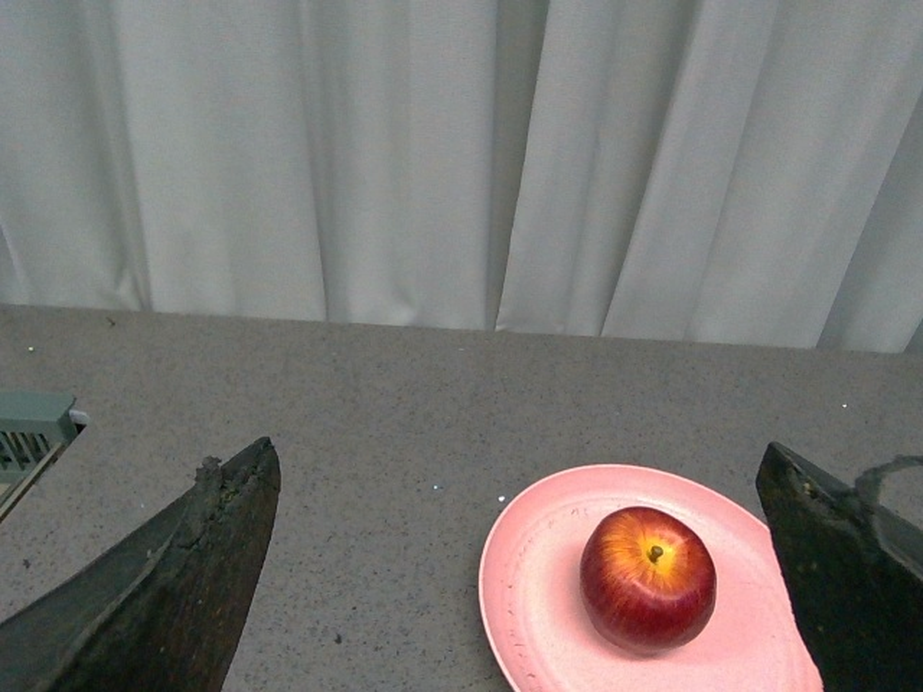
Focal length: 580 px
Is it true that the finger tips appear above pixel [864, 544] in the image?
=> Yes.
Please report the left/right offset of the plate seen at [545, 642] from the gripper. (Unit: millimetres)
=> Something like 44 millimetres right.
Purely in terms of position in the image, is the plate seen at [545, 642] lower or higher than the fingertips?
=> The plate seen at [545, 642] is lower in the image.
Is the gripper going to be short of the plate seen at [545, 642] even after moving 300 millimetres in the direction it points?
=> no
